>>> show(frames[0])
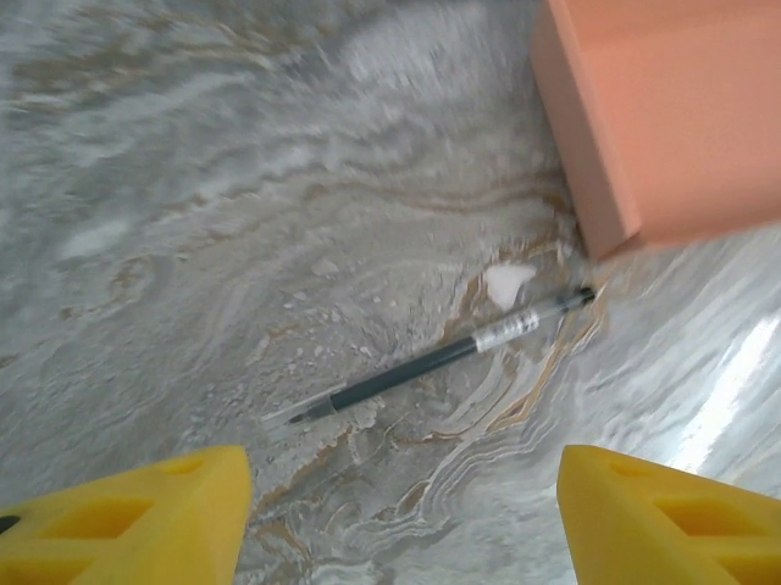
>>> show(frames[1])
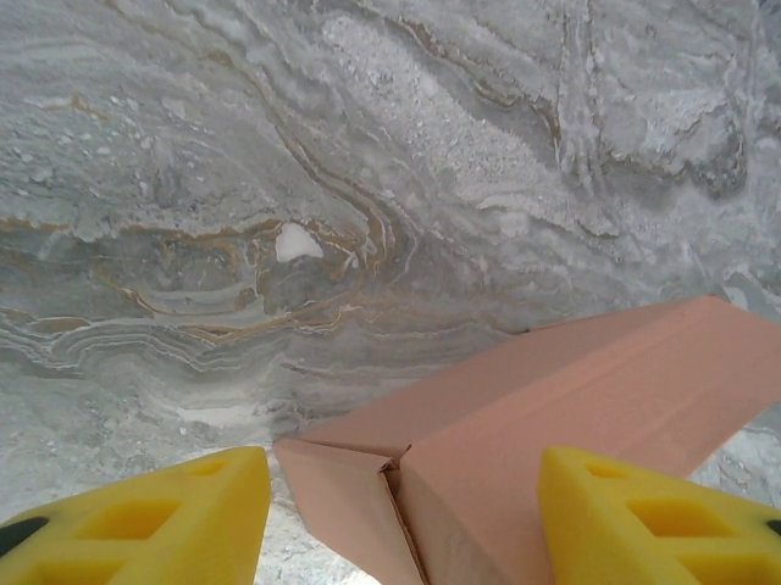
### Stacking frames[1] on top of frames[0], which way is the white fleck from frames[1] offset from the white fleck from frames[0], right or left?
left

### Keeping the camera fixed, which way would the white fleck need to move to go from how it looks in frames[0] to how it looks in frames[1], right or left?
left

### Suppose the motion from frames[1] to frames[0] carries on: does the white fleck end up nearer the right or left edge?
right

